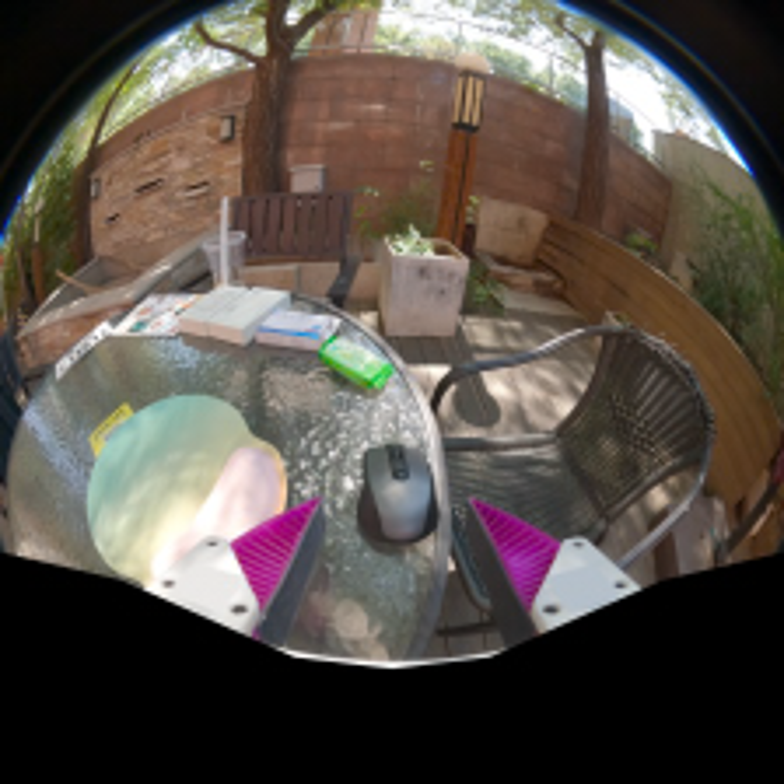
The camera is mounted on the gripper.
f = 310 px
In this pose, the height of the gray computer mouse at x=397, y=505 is 1.2 inches.
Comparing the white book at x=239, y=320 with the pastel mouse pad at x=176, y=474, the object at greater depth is the white book.
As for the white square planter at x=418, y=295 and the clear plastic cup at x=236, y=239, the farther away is the white square planter.
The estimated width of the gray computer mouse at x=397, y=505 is 2.1 inches.
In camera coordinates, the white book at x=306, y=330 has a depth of 15.4 inches.
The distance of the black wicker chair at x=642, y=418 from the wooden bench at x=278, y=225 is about 51.5 inches.
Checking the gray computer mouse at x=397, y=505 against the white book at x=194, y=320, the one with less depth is the gray computer mouse.
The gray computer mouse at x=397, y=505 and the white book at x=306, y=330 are 10.6 inches apart.
